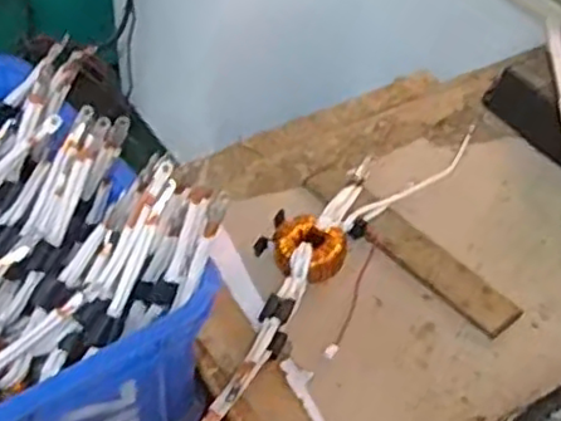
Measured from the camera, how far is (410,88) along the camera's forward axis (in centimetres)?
112.1

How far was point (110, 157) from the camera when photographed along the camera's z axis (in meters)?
0.728

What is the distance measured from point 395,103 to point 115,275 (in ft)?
1.825

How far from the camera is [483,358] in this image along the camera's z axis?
31.07 inches

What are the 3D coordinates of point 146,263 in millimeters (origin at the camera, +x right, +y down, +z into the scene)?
(-121, 48, 682)

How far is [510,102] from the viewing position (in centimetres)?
106.3

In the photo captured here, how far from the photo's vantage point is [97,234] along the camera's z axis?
0.710m

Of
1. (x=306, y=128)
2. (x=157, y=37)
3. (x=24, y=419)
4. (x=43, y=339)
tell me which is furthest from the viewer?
(x=157, y=37)

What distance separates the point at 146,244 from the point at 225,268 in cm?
18.3

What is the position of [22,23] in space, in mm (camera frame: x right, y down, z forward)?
(-646, -467, 1929)

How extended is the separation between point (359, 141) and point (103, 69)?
3.831ft

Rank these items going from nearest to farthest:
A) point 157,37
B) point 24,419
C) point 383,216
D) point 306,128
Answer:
1. point 24,419
2. point 383,216
3. point 306,128
4. point 157,37

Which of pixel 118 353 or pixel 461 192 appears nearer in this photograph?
pixel 118 353

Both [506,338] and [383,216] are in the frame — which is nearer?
[506,338]

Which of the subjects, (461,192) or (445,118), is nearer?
(461,192)

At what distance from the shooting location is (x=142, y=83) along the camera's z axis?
1938 mm

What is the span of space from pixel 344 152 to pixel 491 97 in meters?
0.249

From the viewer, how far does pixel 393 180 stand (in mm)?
965

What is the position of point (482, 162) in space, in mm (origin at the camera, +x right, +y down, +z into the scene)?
(271, -64, 1015)

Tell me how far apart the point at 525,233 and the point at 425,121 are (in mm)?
234

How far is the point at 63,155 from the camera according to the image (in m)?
0.750

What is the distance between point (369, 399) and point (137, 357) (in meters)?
0.249

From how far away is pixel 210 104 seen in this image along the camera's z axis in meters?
1.847
